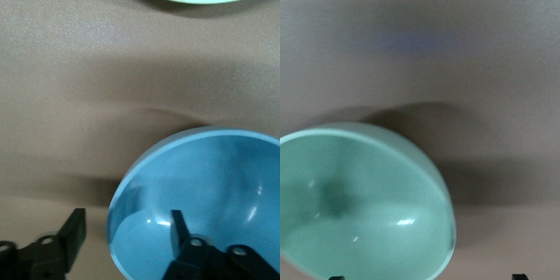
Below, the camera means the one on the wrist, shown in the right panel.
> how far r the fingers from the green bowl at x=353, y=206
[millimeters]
101
